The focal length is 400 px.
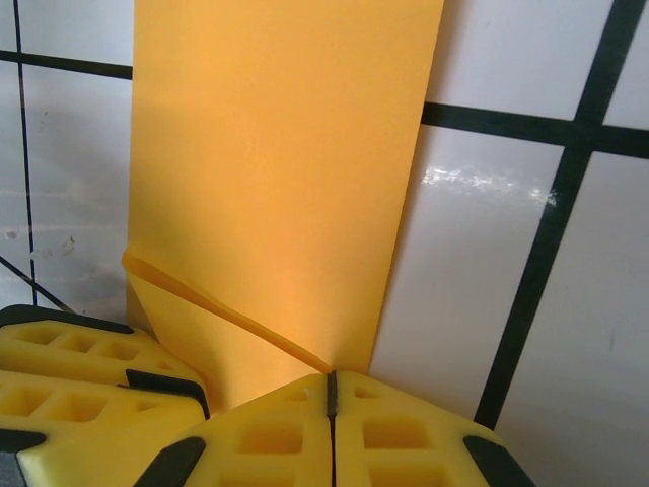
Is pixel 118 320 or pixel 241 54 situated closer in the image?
pixel 241 54

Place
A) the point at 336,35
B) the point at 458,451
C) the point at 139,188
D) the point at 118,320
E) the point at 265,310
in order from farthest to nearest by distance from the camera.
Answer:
the point at 118,320 > the point at 139,188 > the point at 265,310 > the point at 336,35 > the point at 458,451

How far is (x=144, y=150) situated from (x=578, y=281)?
11.9 cm

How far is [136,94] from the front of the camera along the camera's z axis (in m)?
0.121

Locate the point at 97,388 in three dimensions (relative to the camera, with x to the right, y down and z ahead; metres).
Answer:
(-0.057, 0.036, 0.101)

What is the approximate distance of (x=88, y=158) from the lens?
0.143 metres

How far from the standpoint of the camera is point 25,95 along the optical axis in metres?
0.163

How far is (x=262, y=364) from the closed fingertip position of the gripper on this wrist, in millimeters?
23

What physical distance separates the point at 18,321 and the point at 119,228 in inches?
1.60

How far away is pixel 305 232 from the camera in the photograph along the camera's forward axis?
93 mm

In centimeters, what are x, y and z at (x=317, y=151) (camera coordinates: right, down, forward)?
(-0.1, -2.1, 8.8)

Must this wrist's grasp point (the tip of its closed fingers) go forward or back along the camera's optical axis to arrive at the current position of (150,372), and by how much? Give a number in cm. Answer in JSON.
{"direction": "forward", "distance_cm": 1.9}

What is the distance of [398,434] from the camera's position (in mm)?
71

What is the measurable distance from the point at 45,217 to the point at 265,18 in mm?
140

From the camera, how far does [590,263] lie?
2.49 inches

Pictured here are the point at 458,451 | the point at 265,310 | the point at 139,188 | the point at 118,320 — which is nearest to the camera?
the point at 458,451

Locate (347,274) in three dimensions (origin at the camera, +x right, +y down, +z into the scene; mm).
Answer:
(5, 6, 89)

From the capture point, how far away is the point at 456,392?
3.13 inches

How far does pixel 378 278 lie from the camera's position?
0.279 feet

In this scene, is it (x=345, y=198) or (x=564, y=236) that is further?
(x=345, y=198)

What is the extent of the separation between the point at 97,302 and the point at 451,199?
144 mm

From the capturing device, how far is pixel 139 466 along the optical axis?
93 millimetres

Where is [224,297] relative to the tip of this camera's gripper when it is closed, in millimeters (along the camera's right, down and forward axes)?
(-30, -20, 20)

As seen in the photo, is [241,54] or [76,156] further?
[76,156]

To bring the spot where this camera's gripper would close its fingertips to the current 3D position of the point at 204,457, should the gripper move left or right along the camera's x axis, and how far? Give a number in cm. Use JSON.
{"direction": "left", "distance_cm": 2.0}

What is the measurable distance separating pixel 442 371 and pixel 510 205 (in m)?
0.035
